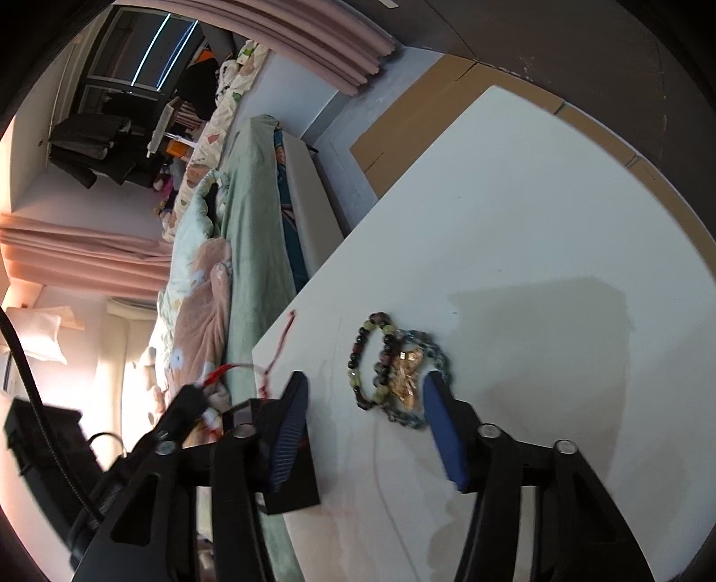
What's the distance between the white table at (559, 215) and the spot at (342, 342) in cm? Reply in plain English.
The 3D distance between the white table at (559, 215) and the spot at (342, 342) comes to 19.0 cm.
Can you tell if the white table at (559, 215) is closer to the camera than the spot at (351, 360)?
yes
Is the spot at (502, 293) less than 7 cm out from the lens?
no
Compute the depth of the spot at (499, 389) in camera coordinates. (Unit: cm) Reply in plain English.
Relative to the camera, the spot at (499, 389) sits at a depth of 13.1 cm.
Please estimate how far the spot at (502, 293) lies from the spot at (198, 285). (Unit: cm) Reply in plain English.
The Euclidean distance from the spot at (502, 293) to the spot at (198, 285) measures 65.5 cm.
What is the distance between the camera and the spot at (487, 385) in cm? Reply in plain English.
From where the picture was taken, the spot at (487, 385) is about 13.7 cm away.
